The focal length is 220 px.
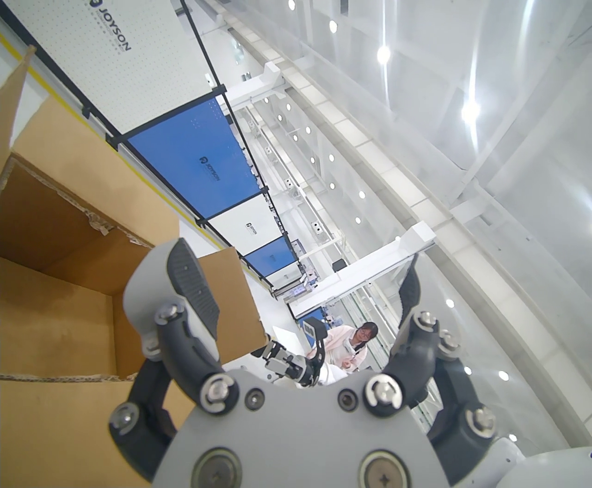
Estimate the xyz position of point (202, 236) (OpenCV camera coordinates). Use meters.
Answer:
(-1.428, -0.110, 3.164)

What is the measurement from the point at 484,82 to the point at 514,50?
43.98 inches

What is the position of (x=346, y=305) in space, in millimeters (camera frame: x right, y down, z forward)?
(2191, 3053, 10920)

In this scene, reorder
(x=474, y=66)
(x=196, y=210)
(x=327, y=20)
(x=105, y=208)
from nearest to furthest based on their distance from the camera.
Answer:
(x=105, y=208) → (x=196, y=210) → (x=474, y=66) → (x=327, y=20)

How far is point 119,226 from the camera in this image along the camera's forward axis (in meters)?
0.337

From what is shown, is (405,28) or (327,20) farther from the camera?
(327,20)

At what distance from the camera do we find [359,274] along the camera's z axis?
830.1 cm

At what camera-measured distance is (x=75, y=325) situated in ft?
1.146

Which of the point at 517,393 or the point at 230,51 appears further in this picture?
the point at 230,51

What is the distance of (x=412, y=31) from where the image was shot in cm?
666.9

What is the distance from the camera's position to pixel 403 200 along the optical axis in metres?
8.655

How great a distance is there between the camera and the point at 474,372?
768.4 centimetres

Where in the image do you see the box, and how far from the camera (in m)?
(69, 277), 0.365 m

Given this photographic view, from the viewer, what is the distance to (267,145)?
492.53 inches

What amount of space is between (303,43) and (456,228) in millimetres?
11170

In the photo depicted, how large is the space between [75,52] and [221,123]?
1.216 metres

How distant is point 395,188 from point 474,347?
262.81 inches

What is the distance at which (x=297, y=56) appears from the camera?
1094.2 cm
